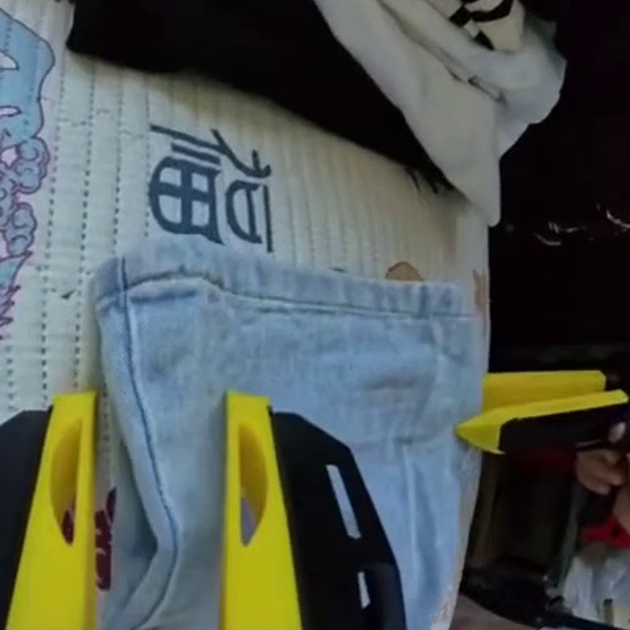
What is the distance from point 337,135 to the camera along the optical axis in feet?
0.863

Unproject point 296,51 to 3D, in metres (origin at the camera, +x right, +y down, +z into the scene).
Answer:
(0.000, -0.133, 0.210)

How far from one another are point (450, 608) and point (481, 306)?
25.0 centimetres

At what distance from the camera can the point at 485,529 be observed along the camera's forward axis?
95.9cm

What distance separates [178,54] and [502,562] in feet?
4.226

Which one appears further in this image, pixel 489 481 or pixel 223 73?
pixel 489 481

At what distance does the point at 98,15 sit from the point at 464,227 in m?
0.300

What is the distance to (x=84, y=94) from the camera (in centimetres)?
15.4

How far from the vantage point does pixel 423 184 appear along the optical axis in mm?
323

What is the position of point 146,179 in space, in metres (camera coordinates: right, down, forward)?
(-0.065, -0.057, 0.168)

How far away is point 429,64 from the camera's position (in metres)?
0.243

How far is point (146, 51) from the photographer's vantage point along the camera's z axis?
0.168 meters

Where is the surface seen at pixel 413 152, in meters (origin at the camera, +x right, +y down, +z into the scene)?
(0.071, -0.108, 0.298)

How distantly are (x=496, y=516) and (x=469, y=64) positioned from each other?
3.329 feet

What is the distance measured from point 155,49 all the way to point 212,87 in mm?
38

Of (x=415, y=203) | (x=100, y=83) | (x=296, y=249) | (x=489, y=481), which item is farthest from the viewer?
(x=489, y=481)

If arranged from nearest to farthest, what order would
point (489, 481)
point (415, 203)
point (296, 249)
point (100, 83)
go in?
point (100, 83), point (296, 249), point (415, 203), point (489, 481)

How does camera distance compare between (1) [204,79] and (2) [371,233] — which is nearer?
(1) [204,79]

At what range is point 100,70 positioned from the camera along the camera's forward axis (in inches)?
6.34

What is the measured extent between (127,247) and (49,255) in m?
0.031

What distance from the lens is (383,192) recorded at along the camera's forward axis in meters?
0.283

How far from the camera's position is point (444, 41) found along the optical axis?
23.7 centimetres

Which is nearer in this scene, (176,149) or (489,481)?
(176,149)
